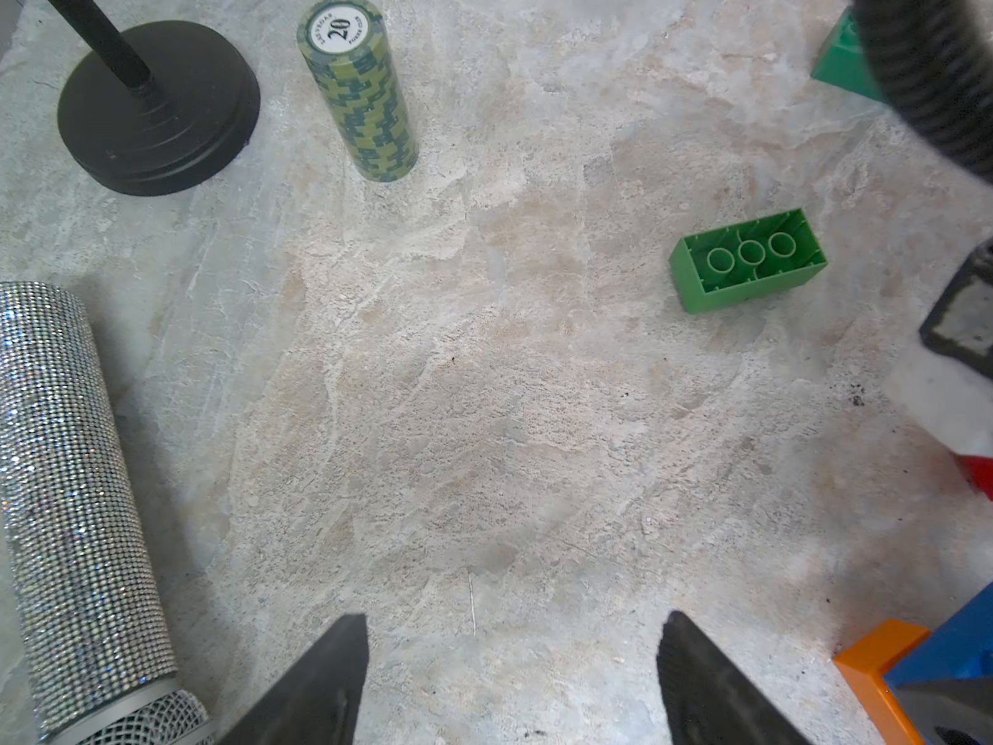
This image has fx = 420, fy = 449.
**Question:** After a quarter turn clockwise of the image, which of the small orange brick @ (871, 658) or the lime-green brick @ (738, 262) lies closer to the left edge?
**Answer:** The small orange brick

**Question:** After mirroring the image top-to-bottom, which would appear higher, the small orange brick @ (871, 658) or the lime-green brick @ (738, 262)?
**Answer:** The small orange brick

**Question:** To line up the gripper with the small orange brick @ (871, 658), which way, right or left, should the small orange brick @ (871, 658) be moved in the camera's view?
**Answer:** Left

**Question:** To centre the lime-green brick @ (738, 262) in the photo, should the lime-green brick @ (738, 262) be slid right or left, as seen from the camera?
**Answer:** Left

